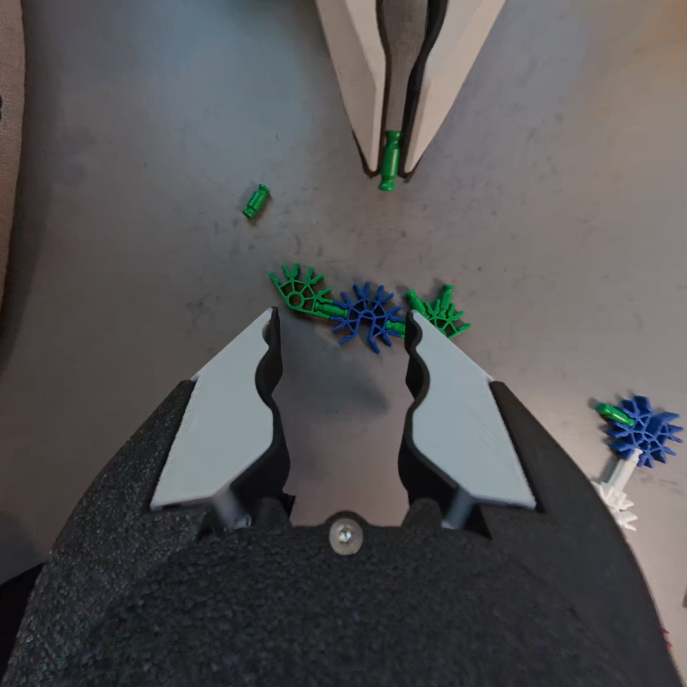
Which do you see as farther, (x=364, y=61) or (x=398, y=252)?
(x=398, y=252)

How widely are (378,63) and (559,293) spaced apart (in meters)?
0.143

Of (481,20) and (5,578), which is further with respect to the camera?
(5,578)

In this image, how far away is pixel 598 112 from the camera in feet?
0.527

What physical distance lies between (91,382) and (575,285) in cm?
26.3

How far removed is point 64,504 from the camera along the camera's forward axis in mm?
157

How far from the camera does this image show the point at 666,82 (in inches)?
6.34

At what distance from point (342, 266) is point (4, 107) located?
16.4 centimetres

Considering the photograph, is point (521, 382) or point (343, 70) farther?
point (521, 382)

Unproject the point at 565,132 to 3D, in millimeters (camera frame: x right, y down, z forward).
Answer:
(120, -113, 161)

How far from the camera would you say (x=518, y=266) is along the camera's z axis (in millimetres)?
162

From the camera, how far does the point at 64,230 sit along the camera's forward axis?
155 millimetres

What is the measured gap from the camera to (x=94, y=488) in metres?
0.063

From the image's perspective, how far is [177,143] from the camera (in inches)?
6.14

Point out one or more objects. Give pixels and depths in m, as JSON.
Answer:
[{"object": "blue connector", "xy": [365, 316], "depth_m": 0.158}, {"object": "short green rod", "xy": [390, 159], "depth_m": 0.102}]

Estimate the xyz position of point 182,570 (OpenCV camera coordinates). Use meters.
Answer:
(-0.025, 0.036, 0.047)

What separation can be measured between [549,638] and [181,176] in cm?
20.5

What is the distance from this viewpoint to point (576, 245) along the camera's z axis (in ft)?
0.531
